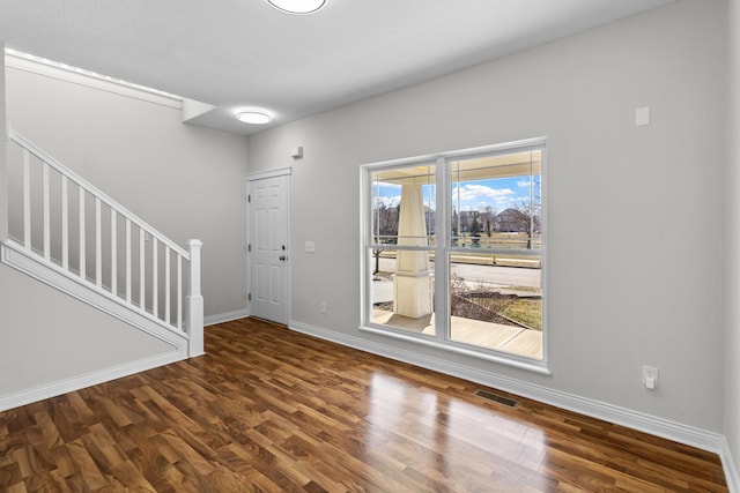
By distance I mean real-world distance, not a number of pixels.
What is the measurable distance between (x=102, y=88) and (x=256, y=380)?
372 cm

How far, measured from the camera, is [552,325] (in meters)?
2.79

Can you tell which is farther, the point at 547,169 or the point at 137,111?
the point at 137,111

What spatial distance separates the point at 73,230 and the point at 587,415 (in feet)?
17.0

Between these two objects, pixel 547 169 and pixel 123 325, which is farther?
pixel 123 325

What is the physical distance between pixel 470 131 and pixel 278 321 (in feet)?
11.8

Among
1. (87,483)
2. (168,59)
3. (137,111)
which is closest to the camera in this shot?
(87,483)

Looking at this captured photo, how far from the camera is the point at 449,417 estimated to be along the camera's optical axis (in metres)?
2.57

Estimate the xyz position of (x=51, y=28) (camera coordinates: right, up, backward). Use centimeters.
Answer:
(-224, 154, -259)

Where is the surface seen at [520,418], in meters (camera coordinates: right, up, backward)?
(1.05, -1.20, -2.56)

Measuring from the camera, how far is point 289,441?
229 centimetres

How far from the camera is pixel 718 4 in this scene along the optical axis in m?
2.14

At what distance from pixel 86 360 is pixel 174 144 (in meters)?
2.81

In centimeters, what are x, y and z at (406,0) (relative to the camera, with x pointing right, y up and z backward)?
(22, 152, -227)

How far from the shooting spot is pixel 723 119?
211 centimetres

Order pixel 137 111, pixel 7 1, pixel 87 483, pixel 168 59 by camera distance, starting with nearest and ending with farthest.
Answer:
pixel 87 483 < pixel 7 1 < pixel 168 59 < pixel 137 111

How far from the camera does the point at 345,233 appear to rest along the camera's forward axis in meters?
4.24

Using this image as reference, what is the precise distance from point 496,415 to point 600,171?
185cm

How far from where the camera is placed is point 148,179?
4.56 m

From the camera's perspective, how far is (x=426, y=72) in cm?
327

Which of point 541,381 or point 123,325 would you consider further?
point 123,325

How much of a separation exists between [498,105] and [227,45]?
7.16 ft

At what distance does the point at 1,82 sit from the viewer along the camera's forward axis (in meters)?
2.62
